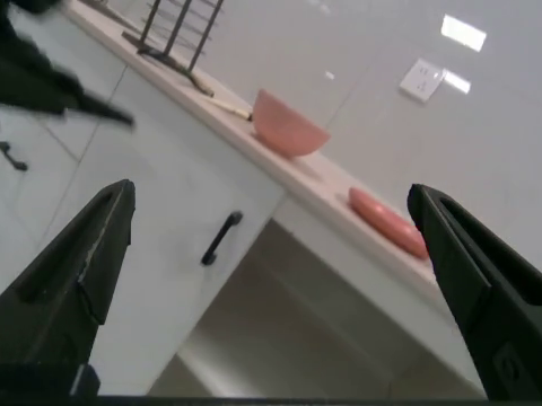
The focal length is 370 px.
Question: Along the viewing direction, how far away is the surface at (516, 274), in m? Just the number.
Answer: 0.090

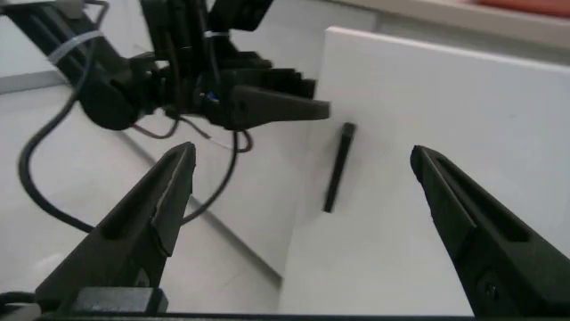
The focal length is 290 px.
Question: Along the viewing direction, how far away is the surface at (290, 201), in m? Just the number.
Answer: 0.638

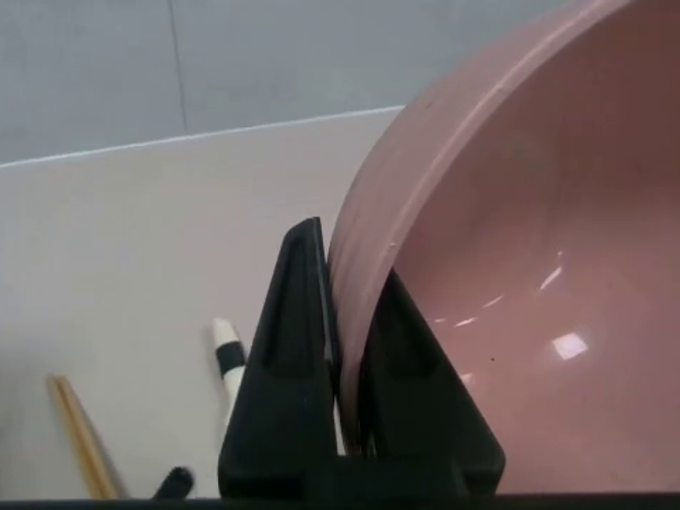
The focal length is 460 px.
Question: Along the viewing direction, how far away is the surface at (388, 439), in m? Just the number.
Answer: 0.067

